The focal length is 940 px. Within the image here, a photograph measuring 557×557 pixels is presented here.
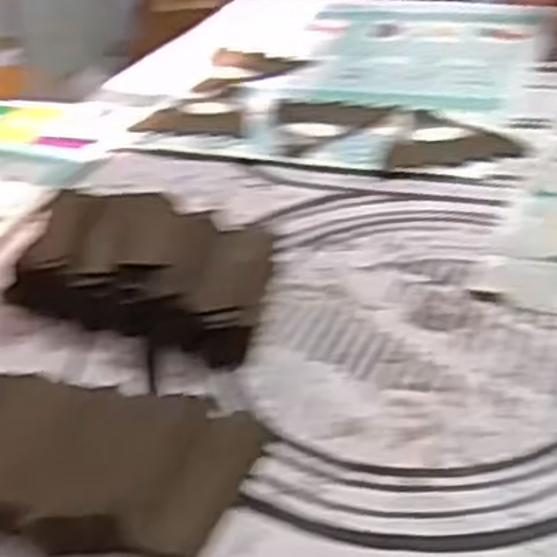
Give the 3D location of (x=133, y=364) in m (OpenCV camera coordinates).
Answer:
(-0.097, 0.058, 0.632)

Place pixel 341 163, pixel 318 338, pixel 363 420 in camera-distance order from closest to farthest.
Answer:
pixel 363 420, pixel 318 338, pixel 341 163

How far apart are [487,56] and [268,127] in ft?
0.856

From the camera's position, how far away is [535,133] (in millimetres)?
832

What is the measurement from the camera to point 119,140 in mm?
931

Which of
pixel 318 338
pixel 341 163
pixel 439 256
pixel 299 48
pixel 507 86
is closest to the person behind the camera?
pixel 318 338

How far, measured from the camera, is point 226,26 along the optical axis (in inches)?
45.58

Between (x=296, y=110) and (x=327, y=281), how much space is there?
30.5cm

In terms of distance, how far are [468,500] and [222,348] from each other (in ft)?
0.675

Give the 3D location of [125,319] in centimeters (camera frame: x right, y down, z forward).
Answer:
(-10.8, 2.9, 66.1)

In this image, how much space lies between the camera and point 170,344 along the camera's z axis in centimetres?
64.2

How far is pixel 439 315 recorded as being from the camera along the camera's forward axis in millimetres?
624

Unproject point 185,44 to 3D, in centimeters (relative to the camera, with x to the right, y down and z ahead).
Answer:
(-11.2, -28.1, 112.1)

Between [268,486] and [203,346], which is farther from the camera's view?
[203,346]

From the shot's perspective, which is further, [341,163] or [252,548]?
[341,163]

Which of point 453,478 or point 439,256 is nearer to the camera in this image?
point 453,478

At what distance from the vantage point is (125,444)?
1.765 feet

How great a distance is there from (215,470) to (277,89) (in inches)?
21.89

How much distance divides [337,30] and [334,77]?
14.4 cm

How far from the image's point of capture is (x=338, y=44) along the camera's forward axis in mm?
1083

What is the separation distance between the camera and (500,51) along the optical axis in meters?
0.995

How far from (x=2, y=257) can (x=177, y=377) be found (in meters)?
0.225

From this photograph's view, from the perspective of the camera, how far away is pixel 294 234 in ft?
2.410
